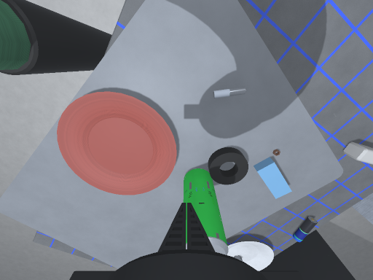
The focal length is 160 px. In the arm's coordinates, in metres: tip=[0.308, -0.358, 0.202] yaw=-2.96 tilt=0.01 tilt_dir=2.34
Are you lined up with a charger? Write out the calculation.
Charger: at (359, 153)
Spot straight below the gripper: (186, 134)
Gap right in the picture ≈ 0.274 m
Gap up in the picture ≈ -0.021 m
Picture right, in the arm's axes = (cos(yaw), sin(yaw)) = (cos(-2.96), sin(-2.96)) = (-0.984, -0.181)
Picture up, in the arm's axes = (-sin(yaw), cos(yaw)) = (0.181, -0.984)
Move = gap right · picture right + gap up · picture up = 0.274 · (-0.984, -0.181) + (-0.021) · (0.181, -0.984) = (-0.273, -0.029) m
New position = tip + move = (0.308, -0.358) + (-0.273, -0.029) = (0.035, -0.387) m
Distance to move = √((-0.273)² + (-0.029)²) = 0.275 m
Lined up (within 0.02 m)? 0.275 ≥ 0.02, so no
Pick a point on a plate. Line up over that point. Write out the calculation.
Plate: at (116, 143)
Spot straight below the gripper: (186, 134)
Gap right in the picture ≈ -0.115 m
Gap up in the picture ≈ -0.013 m
Picture right, in the arm's axes = (cos(yaw), sin(yaw)) = (cos(-2.96), sin(-2.96)) = (-0.984, -0.181)
Picture up, in the arm's axes = (-sin(yaw), cos(yaw)) = (0.181, -0.984)
Move = gap right · picture right + gap up · picture up = -0.115 · (-0.984, -0.181) + (-0.013) · (0.181, -0.984) = (0.111, 0.034) m
New position = tip + move = (0.308, -0.358) + (0.111, 0.034) = (0.419, -0.324) m
Distance to move = √(0.111² + 0.034²) = 0.116 m
Already lined up (within 0.02 m)? 0.116 ≥ 0.02, so no
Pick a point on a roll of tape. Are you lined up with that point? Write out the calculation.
Roll of tape: at (231, 172)
Spot straight below the gripper: (186, 134)
Gap right in the picture ≈ 0.081 m
Gap up in the picture ≈ -0.070 m
Picture right, in the arm's axes = (cos(yaw), sin(yaw)) = (cos(-2.96), sin(-2.96)) = (-0.984, -0.181)
Picture up, in the arm's axes = (-sin(yaw), cos(yaw)) = (0.181, -0.984)
Move = gap right · picture right + gap up · picture up = 0.081 · (-0.984, -0.181) + (-0.070) · (0.181, -0.984) = (-0.092, 0.054) m
New position = tip + move = (0.308, -0.358) + (-0.092, 0.054) = (0.216, -0.304) m
Distance to move = √((-0.092)² + 0.054²) = 0.107 m
Lined up (within 0.02 m)? 0.107 ≥ 0.02, so no
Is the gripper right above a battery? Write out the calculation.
Battery: at (228, 92)
Spot straight below the gripper: (186, 134)
Gap right in the picture ≈ 0.060 m
Gap up in the picture ≈ 0.069 m
Picture right, in the arm's axes = (cos(yaw), sin(yaw)) = (cos(-2.96), sin(-2.96)) = (-0.984, -0.181)
Picture up, in the arm's axes = (-sin(yaw), cos(yaw)) = (0.181, -0.984)
Move = gap right · picture right + gap up · picture up = 0.060 · (-0.984, -0.181) + 0.069 · (0.181, -0.984) = (-0.047, -0.079) m
New position = tip + move = (0.308, -0.358) + (-0.047, -0.079) = (0.261, -0.437) m
Distance to move = √((-0.047)² + (-0.079)²) = 0.092 m
Lined up (within 0.02 m)? 0.092 ≥ 0.02, so no
